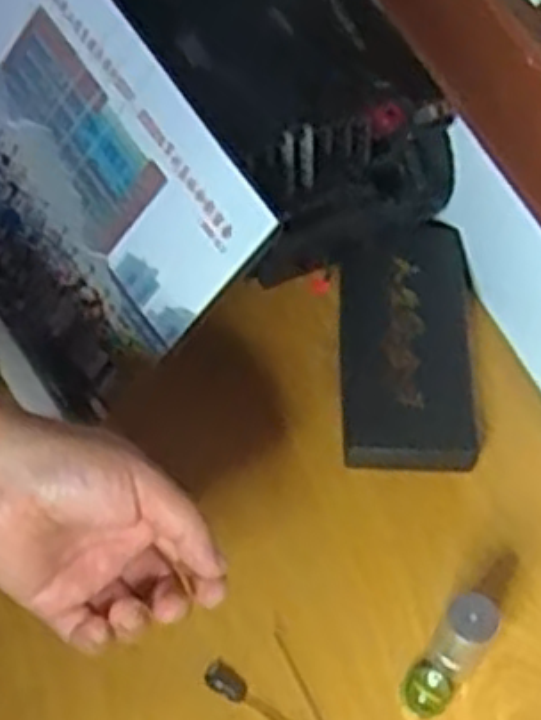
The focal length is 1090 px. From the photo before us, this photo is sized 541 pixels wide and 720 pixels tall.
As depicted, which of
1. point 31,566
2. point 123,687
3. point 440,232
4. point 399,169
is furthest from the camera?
point 440,232

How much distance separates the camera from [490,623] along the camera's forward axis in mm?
532

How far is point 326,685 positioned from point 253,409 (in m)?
0.182

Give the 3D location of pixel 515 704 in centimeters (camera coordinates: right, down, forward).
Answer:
(12.7, 18.0, 57.8)

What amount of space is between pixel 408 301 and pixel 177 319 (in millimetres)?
177

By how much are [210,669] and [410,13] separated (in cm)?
39.2

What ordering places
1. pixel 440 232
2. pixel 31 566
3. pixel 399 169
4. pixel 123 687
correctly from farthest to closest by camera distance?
1. pixel 440 232
2. pixel 399 169
3. pixel 123 687
4. pixel 31 566

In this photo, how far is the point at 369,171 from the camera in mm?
629

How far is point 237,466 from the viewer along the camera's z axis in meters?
0.679

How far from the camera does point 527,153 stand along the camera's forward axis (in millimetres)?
579

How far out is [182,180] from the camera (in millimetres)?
570

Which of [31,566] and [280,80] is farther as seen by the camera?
[280,80]

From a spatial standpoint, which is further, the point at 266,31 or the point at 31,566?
the point at 266,31

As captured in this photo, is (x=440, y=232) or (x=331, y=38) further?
(x=440, y=232)

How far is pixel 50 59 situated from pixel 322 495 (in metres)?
0.302

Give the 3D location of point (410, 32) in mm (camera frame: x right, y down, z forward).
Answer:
(83, -196, 661)

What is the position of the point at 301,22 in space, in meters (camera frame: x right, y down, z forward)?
(0.018, -0.198, 0.643)

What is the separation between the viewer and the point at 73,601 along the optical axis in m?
0.472

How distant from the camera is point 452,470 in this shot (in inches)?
25.33

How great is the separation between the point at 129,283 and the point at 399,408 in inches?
7.05

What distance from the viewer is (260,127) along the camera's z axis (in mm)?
613

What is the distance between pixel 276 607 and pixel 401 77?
31.3 cm

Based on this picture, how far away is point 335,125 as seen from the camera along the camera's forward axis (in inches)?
24.48
